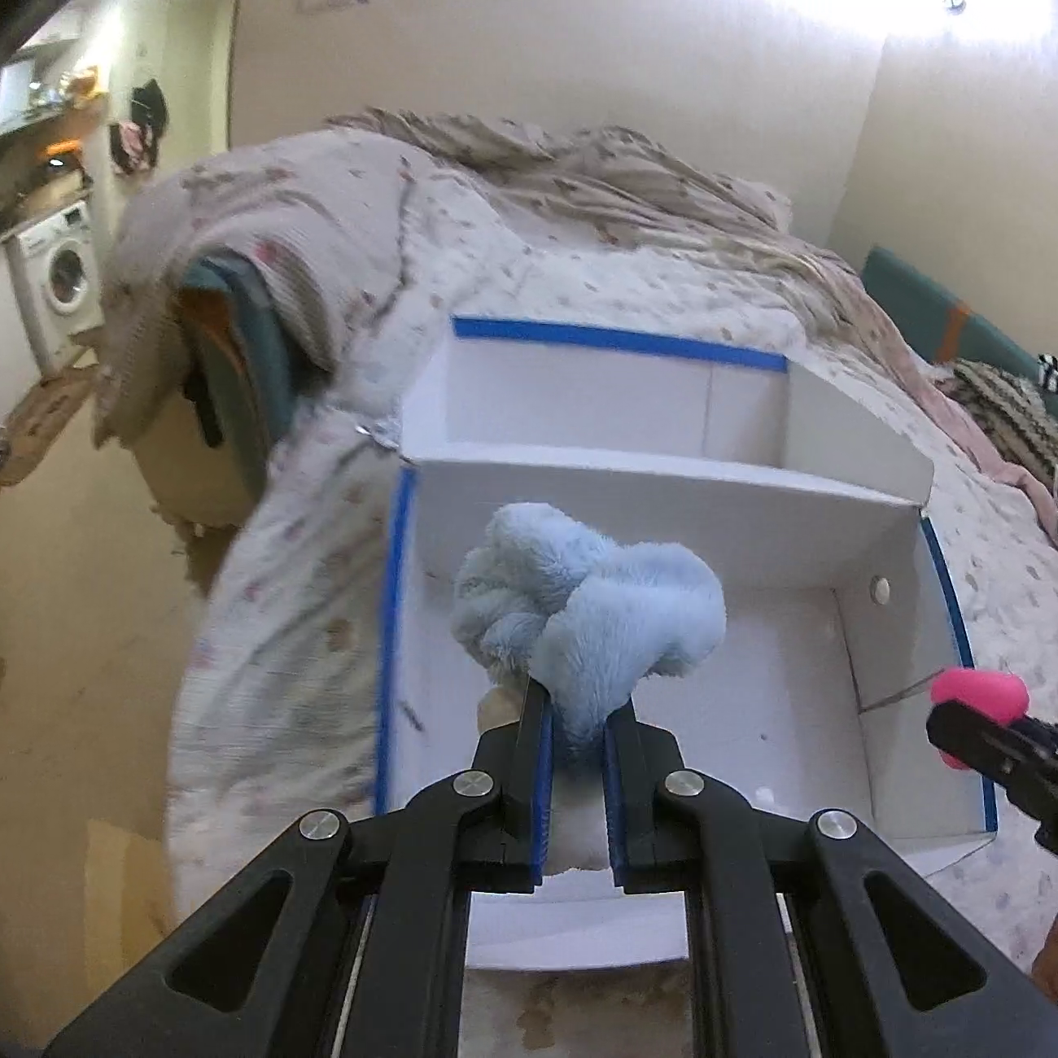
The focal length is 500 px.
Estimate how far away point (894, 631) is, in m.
0.311
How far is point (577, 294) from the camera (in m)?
0.738
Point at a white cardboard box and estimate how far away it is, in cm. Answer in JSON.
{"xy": [642, 435], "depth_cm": 46.6}
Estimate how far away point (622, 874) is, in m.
0.062
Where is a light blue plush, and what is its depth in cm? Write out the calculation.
Location: (524, 618)
Edge pixels: (505, 684), (640, 544)
Apparent size = √((640 - 505)² + (684 - 544)²) = 194 px
Actual size ≈ 4.9 cm
Distance = focal length · actual size / apparent size = 500 · 4.9 / 194 = 12.6 cm
